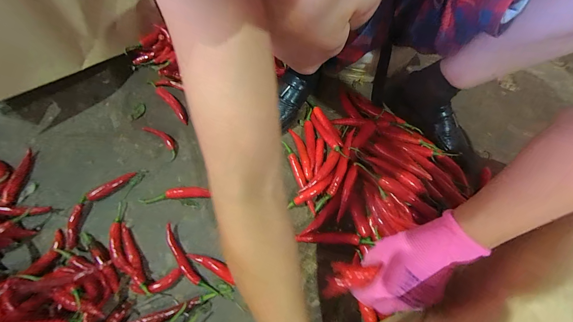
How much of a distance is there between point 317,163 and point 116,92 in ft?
1.709

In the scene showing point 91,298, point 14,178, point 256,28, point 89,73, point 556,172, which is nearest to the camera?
point 256,28

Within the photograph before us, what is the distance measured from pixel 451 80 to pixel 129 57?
0.744m

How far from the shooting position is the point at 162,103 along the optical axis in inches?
23.86

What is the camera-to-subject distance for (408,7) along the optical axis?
1.278 feet

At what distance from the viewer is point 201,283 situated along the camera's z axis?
0.417 m

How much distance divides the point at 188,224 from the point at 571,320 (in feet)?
1.649

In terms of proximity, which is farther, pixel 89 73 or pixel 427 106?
pixel 89 73

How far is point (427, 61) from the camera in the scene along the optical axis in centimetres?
67.9

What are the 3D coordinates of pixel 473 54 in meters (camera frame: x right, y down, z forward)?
(0.313, -0.178, 0.415)

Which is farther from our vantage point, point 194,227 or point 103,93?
point 103,93

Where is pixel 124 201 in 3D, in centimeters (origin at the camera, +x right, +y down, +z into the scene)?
(-31.2, 7.8, 47.7)

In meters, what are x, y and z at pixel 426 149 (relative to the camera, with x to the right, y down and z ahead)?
(0.283, -0.024, 0.500)

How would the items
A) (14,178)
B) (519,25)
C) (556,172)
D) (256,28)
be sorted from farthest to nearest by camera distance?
(14,178) > (519,25) > (556,172) > (256,28)

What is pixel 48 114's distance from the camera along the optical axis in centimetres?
55.6

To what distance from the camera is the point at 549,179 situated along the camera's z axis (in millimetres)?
229

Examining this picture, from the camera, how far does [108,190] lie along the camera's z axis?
0.486 meters

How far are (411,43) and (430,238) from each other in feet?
1.095

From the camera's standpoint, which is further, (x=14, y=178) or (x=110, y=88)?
(x=110, y=88)

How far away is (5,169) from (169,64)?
0.390 meters

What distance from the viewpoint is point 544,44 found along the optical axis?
1.133 ft

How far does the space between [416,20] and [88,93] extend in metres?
0.709

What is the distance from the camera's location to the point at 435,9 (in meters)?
0.375
